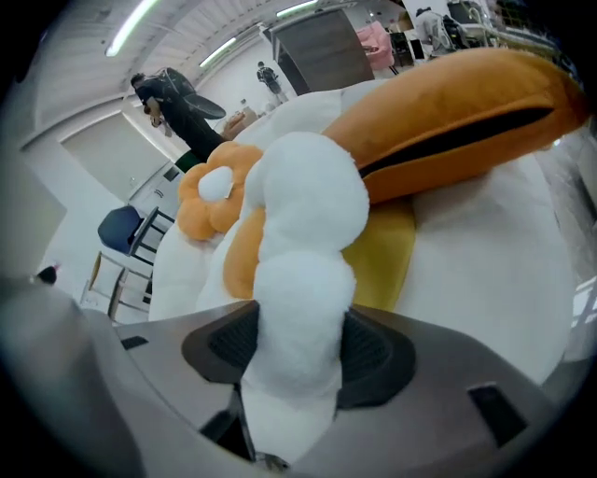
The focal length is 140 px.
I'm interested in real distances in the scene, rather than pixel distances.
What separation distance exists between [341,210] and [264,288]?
0.236ft

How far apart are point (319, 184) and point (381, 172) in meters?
0.065

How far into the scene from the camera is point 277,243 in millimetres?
96

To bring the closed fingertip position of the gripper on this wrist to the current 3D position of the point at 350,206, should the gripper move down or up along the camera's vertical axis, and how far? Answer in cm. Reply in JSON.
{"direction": "up", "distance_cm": 7.0}

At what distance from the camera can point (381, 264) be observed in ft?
0.419

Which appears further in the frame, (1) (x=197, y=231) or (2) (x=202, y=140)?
(2) (x=202, y=140)

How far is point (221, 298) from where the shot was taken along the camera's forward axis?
177mm

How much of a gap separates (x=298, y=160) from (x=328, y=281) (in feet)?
0.270

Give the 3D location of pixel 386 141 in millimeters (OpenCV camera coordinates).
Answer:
(68, -72, 89)

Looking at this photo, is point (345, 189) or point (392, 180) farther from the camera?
point (392, 180)

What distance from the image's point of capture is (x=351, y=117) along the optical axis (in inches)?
4.36

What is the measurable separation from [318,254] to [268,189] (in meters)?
0.061

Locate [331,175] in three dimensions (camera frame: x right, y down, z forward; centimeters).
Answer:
(2.1, -3.7, 8.6)

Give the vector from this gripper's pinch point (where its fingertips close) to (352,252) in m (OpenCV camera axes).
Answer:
(0.066, -0.032, 0.046)

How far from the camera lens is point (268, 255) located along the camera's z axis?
98mm

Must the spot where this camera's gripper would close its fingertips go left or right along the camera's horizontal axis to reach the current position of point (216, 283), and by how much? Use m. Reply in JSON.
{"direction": "left", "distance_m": 0.125}

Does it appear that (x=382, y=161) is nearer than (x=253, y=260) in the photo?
Yes

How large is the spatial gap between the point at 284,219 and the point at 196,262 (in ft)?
1.113

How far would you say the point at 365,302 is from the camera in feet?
0.386

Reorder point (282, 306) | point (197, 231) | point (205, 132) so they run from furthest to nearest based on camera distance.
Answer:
point (205, 132) → point (197, 231) → point (282, 306)

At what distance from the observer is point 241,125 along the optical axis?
7.696 ft

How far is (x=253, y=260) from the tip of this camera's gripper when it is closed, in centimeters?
6.5

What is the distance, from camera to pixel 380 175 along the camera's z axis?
0.111 metres

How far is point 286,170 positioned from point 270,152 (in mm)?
28

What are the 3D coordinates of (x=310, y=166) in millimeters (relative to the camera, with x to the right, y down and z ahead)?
(7, -44, 89)

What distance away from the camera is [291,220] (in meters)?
0.094

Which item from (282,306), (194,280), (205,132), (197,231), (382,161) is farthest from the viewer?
(205,132)
